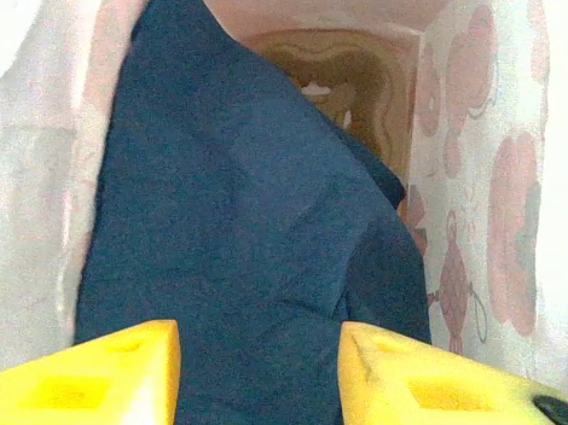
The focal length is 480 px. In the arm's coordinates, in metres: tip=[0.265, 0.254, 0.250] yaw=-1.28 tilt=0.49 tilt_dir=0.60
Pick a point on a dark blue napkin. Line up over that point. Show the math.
Dark blue napkin: pixel (231, 211)
Going straight down, the gripper lands at: (293, 267)
Error right in the picture ≈ -0.024 m
Error up in the picture ≈ 0.020 m
Picture right, in the arm's axes = (cos(yaw), sin(yaw)) = (cos(-1.28), sin(-1.28)) = (0.287, -0.958)
Picture up, in the arm's axes = (-sin(yaw), cos(yaw)) = (0.958, 0.287)
Move = error right × picture right + error up × picture up = -0.024 × (0.287, -0.958) + 0.020 × (0.958, 0.287) = (0.012, 0.029) m
Target = tip + move = (0.265, 0.254) + (0.012, 0.029) = (0.277, 0.283) m
Distance to move = √(0.012² + 0.029²) = 0.031 m
Lined up before moving (within 0.02 m)? 0.031 ≥ 0.02, so no
